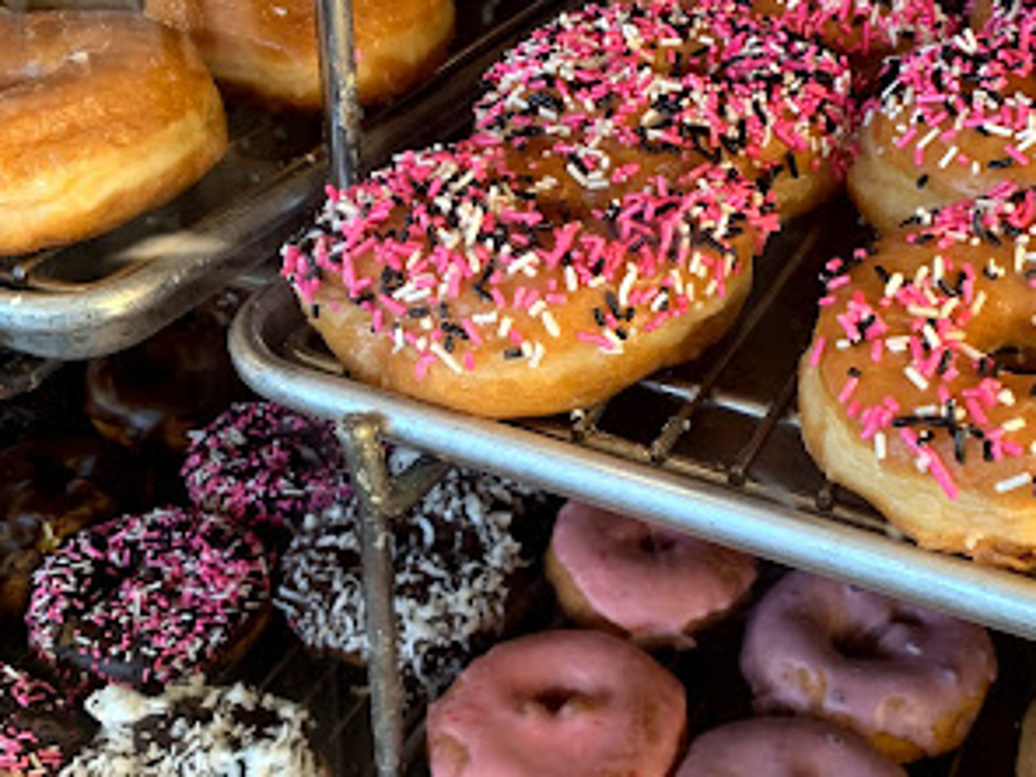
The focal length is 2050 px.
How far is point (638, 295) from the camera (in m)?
0.487
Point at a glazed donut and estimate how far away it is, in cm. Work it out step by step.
Location: (523, 281)
Edges: (295, 288), (750, 274)
Size in pixels = sqrt((750 - 295)^2 + (288 - 274)^2) = 455 px
True size: about 10.9 cm
Depth = focal length * true size / size in pixels = 2050 * 10.9 / 455 = 49.1 cm
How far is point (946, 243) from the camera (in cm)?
49.3
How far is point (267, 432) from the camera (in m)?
0.717
